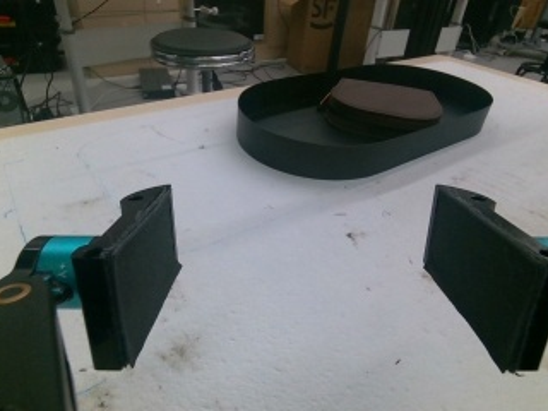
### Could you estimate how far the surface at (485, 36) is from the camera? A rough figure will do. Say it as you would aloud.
Two hundred ninety-one centimetres.

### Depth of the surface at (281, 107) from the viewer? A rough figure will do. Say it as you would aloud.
Forty-one centimetres.

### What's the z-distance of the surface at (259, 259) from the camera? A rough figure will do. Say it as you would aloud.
Twenty-two centimetres.

